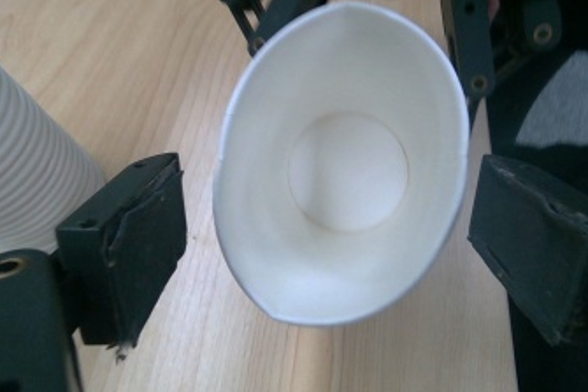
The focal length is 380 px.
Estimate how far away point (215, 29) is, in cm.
30.4
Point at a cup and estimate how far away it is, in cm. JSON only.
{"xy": [339, 173], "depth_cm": 13.6}
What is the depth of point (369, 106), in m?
0.130
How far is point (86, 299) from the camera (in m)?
0.073
